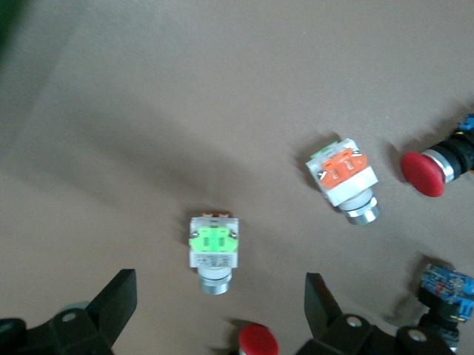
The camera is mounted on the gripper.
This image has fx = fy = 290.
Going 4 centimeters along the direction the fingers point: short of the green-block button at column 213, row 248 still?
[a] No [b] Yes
[b]
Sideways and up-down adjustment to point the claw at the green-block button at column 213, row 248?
left: 0.9 centimeters, up: 0.7 centimeters
